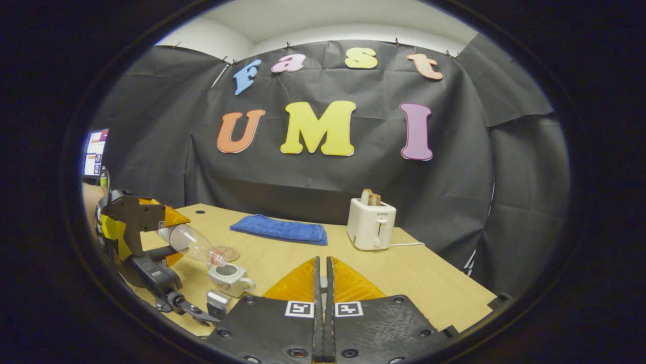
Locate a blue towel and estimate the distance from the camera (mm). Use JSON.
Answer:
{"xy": [280, 228], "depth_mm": 607}

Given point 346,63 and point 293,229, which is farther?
point 346,63

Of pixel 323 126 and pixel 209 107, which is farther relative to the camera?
pixel 209 107

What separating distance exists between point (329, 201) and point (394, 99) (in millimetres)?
642

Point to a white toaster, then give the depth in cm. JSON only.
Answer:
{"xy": [371, 225], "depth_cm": 48.2}

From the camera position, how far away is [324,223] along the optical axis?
2.527 feet

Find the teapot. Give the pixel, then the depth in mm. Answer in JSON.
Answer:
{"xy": [229, 276], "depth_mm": 196}

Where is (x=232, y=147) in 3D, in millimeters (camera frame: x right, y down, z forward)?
(-526, -230, 835)

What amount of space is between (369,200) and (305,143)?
0.424m

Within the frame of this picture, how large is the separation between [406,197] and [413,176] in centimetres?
10.9

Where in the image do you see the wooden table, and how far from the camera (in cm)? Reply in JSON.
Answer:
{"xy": [405, 273], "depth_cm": 33.0}

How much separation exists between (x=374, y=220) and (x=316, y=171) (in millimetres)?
382

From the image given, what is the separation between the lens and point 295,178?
0.762 meters

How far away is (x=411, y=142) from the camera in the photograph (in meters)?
0.621

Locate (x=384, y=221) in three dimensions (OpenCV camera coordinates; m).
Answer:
(0.188, 0.136, 0.465)

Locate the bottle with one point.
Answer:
(193, 243)

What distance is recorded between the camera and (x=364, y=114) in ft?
2.308

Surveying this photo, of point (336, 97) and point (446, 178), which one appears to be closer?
point (446, 178)

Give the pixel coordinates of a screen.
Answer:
(96, 150)

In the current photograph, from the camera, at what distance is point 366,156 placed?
2.287 feet

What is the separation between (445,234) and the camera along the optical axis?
1.874 feet

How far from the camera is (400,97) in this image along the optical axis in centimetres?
64.2

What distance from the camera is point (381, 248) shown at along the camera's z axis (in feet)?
1.589
